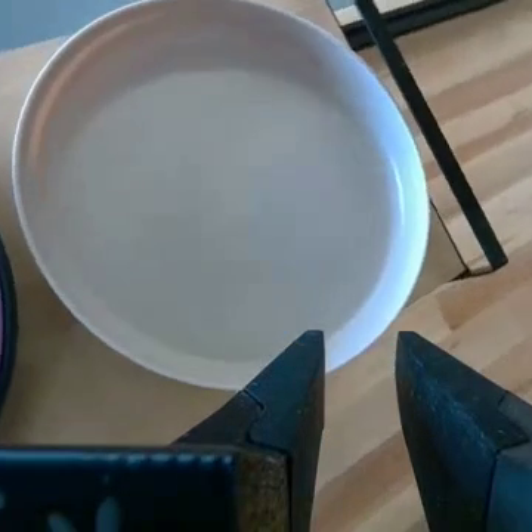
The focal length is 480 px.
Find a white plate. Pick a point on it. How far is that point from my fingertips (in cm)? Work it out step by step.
Where the fingertips would meet: pixel (367, 354), depth ≈ 11.0 cm
White plate: pixel (219, 175), depth ≈ 24.0 cm
Ahead = object depth - fingertip depth = 24.0 - 11.0 = 13.0 cm
Right of the fingertips ≈ -6.2 cm
Down from the fingertips ≈ -6.7 cm
Total distance = sqrt(ahead^2 + right^2 + down^2) = sqrt(13.0^2 + (-6.2)^2 + (-6.7)^2) = 15.9 cm
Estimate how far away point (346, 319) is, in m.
0.24
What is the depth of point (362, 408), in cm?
40.1
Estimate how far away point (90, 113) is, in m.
0.22
